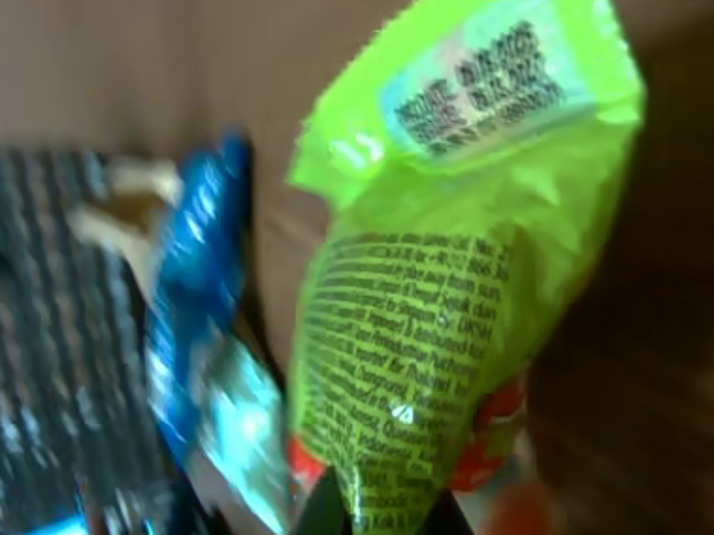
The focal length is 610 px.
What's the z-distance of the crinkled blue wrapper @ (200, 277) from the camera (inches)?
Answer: Around 13.5in
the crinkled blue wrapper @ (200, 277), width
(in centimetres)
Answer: Around 4.7cm
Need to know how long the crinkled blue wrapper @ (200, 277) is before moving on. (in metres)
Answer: Around 0.184m
